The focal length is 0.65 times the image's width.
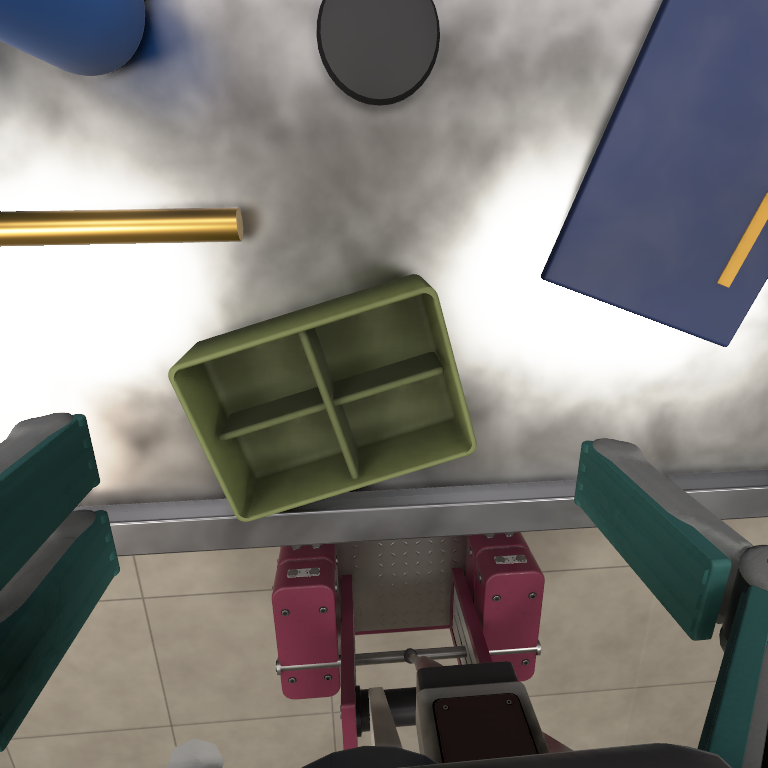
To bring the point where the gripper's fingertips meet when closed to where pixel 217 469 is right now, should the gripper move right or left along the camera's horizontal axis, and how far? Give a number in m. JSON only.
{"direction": "left", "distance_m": 0.074}

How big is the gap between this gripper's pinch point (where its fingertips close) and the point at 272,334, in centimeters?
12.0

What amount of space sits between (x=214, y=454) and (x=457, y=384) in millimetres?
125

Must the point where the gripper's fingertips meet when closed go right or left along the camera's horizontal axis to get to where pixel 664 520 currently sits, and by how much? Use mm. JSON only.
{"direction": "right", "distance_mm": 64}

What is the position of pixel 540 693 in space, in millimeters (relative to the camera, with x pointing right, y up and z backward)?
(510, -1009, -1657)

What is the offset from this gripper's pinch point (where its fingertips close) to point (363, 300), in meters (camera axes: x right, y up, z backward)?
(-0.001, 0.065, -0.111)

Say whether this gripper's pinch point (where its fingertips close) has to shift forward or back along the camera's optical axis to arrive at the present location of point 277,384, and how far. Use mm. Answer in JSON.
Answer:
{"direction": "forward", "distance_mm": 153}

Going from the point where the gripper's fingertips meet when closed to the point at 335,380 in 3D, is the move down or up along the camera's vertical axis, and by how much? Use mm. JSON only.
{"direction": "up", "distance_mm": 27}

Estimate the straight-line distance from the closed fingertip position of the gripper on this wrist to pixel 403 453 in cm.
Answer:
14.8

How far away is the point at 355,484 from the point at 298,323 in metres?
0.09

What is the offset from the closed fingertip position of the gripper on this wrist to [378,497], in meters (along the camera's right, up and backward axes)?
(0.006, -0.043, -0.176)

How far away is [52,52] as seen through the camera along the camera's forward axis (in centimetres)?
19.1

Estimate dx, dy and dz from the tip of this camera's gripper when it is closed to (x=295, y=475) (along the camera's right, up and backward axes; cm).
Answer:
(-4.2, -2.7, -16.0)

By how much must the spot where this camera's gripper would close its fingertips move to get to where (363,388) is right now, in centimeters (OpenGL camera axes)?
(-0.2, 2.3, -12.8)

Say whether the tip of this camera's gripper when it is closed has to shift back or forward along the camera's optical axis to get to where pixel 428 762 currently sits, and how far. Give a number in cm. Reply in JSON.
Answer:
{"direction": "back", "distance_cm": 10.7}

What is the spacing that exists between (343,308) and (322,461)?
0.329ft

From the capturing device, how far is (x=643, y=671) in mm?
1659

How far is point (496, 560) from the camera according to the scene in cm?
101.0

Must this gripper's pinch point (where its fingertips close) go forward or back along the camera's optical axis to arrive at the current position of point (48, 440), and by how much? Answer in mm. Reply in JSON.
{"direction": "back", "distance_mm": 26}

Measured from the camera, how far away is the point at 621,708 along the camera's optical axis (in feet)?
5.61
